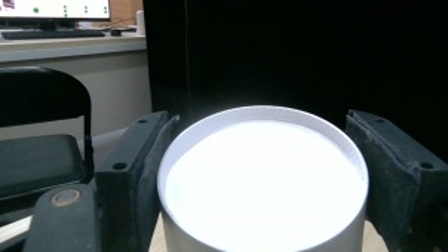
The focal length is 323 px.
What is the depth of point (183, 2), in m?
1.410
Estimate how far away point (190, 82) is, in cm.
151.8
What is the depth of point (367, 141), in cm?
9.1
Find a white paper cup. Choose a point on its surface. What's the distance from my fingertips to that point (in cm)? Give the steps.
Where the fingertips would meet: pixel (254, 135), depth ~ 11.4 cm
White paper cup: pixel (264, 193), depth ~ 8.0 cm
Ahead = object depth - fingertip depth = 8.0 - 11.4 = -3.4 cm
Right of the fingertips ~ 0.0 cm
Down from the fingertips ~ 1.2 cm
Distance = sqrt(ahead**2 + right**2 + down**2) = sqrt((-3.4)**2 + 0.0**2 + 1.2**2) = 3.6 cm
